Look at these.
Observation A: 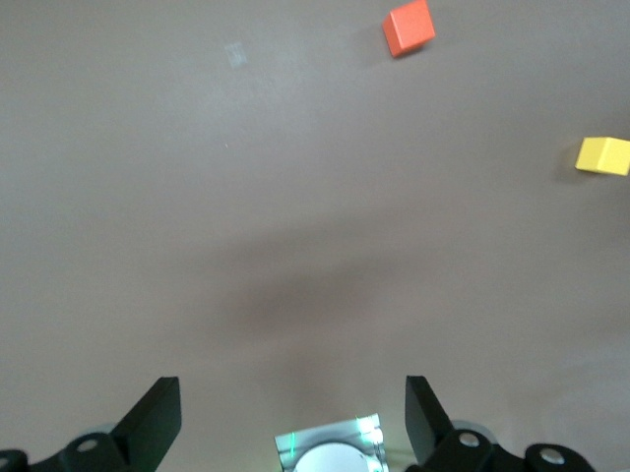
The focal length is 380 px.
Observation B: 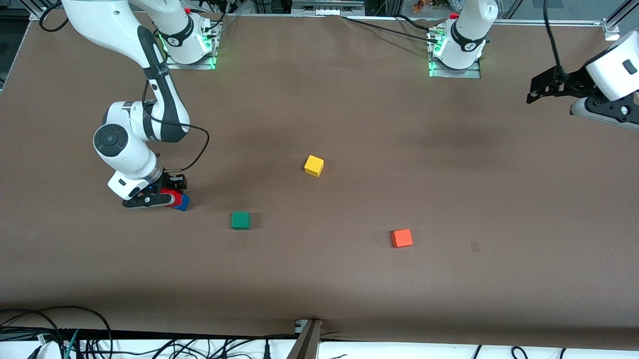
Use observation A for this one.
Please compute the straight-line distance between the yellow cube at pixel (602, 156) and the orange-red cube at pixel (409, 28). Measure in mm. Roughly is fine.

349 mm.

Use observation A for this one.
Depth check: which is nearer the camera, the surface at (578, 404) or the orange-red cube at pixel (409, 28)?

The orange-red cube at pixel (409, 28).

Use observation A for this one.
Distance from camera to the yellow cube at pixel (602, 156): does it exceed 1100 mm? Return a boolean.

False

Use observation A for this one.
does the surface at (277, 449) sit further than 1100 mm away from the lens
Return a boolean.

False

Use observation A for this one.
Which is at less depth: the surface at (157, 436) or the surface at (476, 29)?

The surface at (157, 436).

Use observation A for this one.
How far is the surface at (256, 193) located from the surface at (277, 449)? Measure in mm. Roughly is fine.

479 mm.

